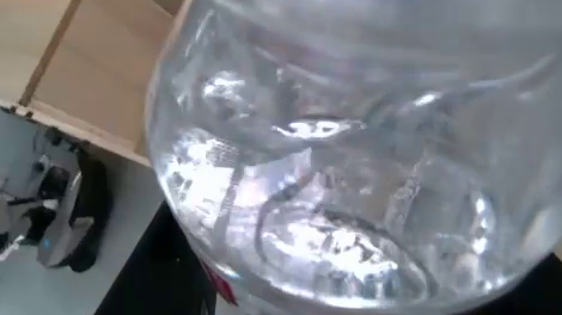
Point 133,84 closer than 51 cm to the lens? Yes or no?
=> no
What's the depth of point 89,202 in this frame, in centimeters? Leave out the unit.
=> 202.4
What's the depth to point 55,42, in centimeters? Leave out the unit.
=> 75.7
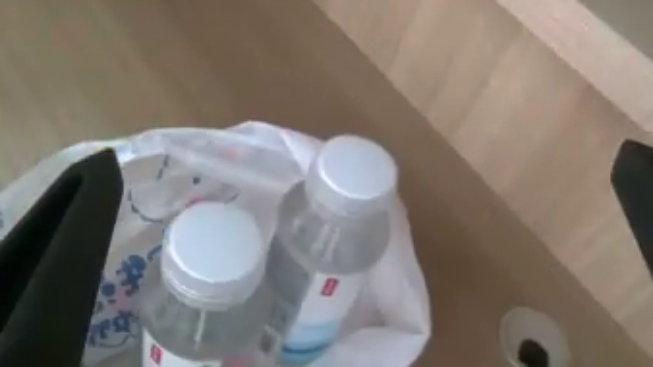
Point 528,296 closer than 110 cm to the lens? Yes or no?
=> yes
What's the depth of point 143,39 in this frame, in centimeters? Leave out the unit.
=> 57.6
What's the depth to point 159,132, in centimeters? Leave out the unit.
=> 40.1
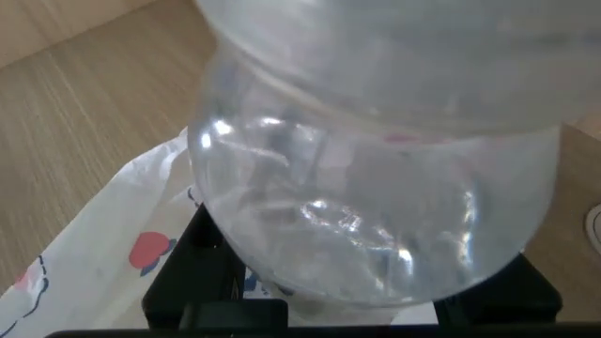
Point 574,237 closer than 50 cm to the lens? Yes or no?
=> yes
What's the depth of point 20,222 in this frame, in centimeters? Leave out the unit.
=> 25.4
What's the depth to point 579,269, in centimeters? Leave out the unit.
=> 21.8
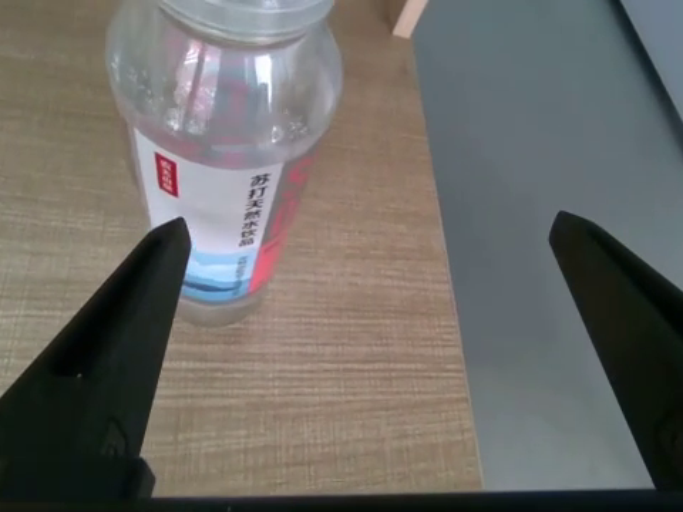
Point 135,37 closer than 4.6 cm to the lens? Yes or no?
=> no
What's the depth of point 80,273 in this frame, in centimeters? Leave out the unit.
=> 22.7
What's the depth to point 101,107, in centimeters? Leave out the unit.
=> 26.6
